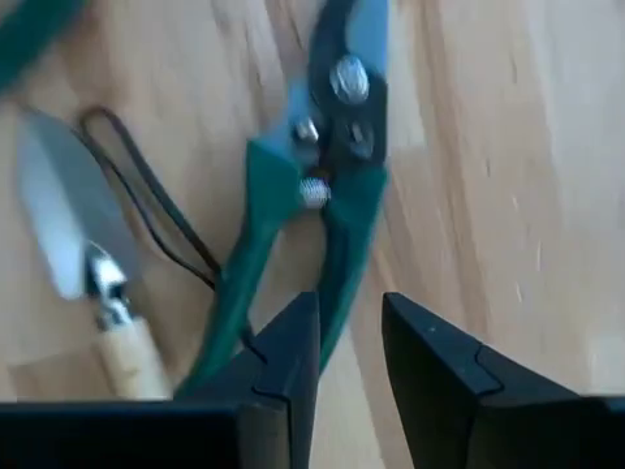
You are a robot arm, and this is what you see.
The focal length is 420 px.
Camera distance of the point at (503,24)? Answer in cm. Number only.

14.5

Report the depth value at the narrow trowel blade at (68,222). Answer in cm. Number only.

15.3

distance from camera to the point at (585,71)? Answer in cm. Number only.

14.8

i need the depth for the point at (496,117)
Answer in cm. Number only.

15.0

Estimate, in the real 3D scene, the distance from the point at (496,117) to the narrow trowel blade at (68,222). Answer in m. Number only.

0.159

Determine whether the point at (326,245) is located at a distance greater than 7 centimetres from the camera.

yes

